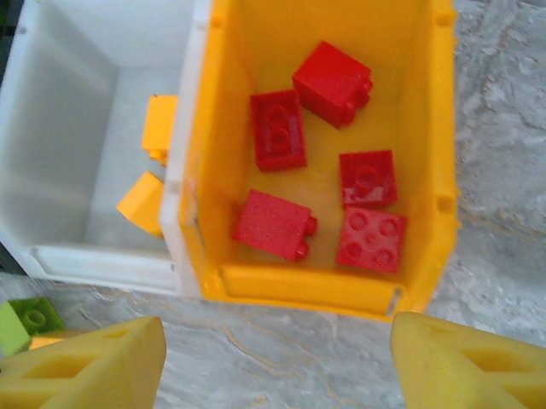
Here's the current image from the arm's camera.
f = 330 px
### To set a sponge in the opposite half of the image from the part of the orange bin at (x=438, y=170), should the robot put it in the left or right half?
left

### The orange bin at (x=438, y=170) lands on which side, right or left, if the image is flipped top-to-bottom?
right

